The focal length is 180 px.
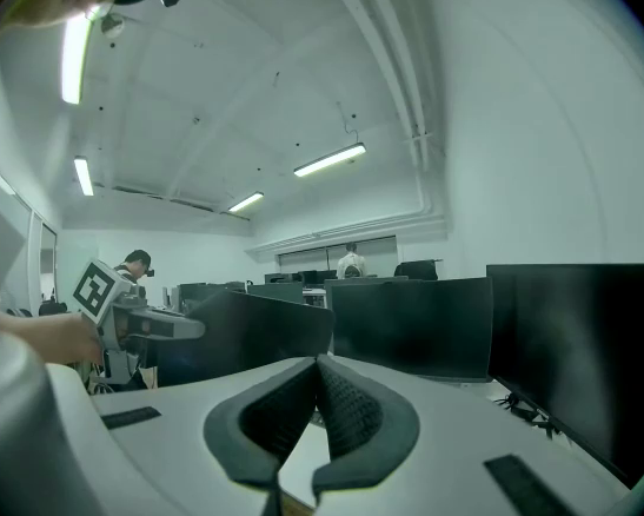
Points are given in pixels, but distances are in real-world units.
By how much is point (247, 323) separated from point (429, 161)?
3.650m

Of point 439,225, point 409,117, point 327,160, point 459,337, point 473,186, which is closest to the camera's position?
point 459,337

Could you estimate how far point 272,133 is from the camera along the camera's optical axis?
2451 mm

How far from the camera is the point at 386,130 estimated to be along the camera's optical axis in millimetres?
2407

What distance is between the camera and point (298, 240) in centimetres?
421.8

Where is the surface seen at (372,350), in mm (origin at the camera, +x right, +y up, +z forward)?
(181, -327, 573)

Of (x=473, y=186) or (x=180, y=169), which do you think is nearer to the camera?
(x=473, y=186)

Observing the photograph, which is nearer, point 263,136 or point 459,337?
point 459,337

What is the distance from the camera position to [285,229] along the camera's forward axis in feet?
14.588

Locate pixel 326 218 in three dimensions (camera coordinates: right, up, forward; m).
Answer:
(0.103, 0.863, 3.841)

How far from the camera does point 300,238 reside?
409.1 centimetres

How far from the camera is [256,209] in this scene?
5004 mm

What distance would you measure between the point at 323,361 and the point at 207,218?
17.300ft

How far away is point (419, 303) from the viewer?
20.00 inches

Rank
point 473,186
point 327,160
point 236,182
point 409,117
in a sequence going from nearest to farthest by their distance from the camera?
point 473,186, point 409,117, point 327,160, point 236,182

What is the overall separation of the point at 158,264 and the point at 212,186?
7.085ft

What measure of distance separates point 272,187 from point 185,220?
2.353 meters

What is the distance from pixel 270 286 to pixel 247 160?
112.05 inches

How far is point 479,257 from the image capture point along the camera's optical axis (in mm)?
1420

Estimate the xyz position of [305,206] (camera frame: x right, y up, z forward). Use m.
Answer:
(-0.387, 1.211, 4.118)

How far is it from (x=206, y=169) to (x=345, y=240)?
3281 millimetres

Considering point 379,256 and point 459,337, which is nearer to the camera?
point 459,337

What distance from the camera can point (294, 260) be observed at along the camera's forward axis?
15.984ft
